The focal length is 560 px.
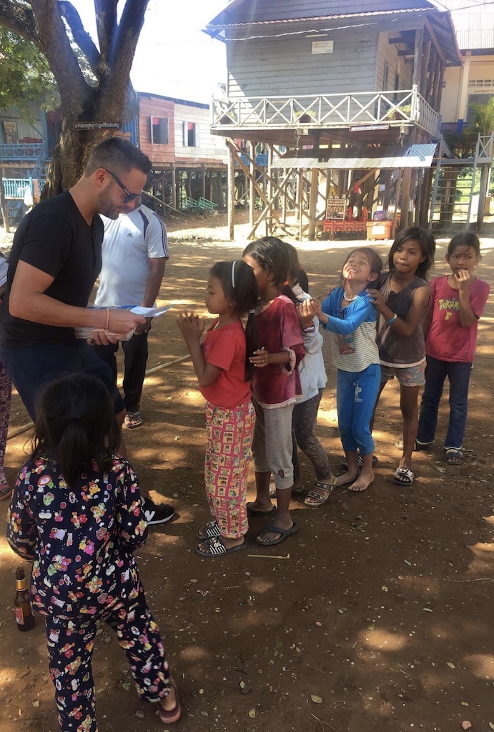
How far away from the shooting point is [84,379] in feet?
5.91

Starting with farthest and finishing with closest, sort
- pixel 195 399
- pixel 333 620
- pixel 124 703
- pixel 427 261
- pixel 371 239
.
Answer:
pixel 371 239
pixel 195 399
pixel 427 261
pixel 333 620
pixel 124 703

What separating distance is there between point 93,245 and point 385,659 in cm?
226

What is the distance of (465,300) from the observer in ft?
12.5

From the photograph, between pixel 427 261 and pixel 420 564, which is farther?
pixel 427 261

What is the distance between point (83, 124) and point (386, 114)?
12.0 meters

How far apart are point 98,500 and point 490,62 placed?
93.3ft

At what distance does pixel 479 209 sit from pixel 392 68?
5.51 m

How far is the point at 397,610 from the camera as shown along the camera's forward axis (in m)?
2.69

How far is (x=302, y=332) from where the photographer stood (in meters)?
3.09

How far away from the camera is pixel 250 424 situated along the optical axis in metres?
2.87

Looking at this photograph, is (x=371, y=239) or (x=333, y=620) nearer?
(x=333, y=620)

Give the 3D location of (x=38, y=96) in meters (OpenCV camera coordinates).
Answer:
(-7.21, -9.33, 19.28)

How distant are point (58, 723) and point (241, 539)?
1.33 metres

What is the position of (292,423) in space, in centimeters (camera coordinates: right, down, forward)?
(26, 33, 322)

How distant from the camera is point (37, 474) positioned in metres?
1.78

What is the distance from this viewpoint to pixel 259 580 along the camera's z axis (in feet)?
9.44

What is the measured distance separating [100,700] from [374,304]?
2.38m

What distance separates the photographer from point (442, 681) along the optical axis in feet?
7.51

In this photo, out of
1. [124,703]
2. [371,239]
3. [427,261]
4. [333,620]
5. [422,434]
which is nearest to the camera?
[124,703]

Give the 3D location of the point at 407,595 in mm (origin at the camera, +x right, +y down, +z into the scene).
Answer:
(800, 1148, 2779)

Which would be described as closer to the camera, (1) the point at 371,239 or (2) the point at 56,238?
(2) the point at 56,238

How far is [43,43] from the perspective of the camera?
5574 millimetres
